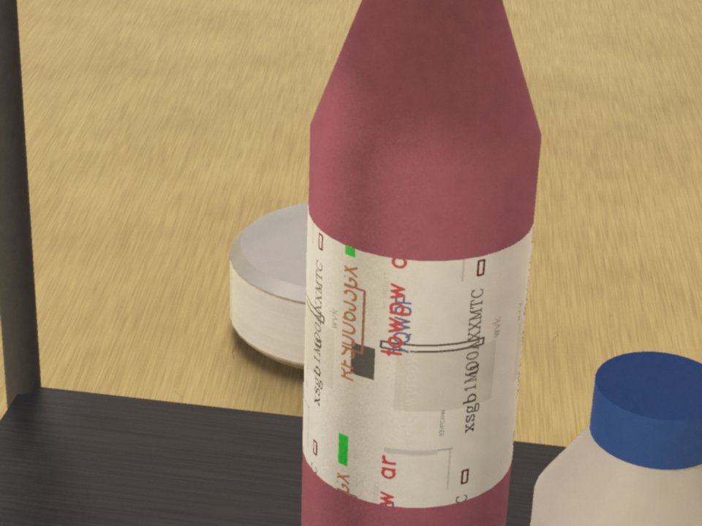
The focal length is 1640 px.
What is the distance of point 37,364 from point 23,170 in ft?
0.240

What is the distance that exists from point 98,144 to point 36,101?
0.214ft

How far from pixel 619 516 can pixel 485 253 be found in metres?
0.079

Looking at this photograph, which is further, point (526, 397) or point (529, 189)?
point (526, 397)

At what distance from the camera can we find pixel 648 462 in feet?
1.195

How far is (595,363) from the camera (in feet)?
2.053

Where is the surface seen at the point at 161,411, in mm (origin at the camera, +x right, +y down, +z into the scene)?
(-64, 50, 556)

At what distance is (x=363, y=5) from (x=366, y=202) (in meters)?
0.049

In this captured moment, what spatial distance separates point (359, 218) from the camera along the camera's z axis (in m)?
0.409

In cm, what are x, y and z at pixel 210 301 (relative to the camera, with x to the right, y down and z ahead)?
(-5.6, 1.5, 66.0)

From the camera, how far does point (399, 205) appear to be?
403 millimetres

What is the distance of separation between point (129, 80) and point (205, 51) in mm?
61

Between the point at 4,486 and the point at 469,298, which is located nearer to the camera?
the point at 469,298

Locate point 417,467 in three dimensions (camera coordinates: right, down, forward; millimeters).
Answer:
(18, 55, 437)

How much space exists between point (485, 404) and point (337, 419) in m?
0.040

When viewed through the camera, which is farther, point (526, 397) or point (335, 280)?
point (526, 397)

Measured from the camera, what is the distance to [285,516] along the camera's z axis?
50.5 centimetres

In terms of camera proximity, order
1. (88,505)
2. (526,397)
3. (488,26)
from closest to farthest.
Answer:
(488,26) → (88,505) → (526,397)

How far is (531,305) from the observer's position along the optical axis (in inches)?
26.19

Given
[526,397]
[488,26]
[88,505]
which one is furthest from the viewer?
[526,397]

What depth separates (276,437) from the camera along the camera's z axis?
54.4 cm

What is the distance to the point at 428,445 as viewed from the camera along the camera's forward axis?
434mm

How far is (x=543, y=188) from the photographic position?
76.8cm
